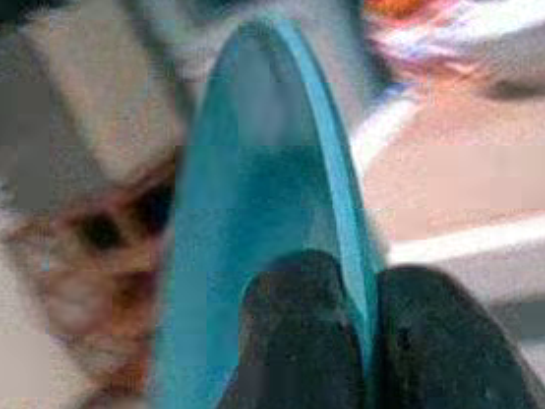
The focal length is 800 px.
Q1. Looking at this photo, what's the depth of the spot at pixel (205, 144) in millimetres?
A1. 219

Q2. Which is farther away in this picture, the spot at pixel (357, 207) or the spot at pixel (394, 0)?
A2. spot at pixel (394, 0)

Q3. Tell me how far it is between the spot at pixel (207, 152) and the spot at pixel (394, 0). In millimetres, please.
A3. 542

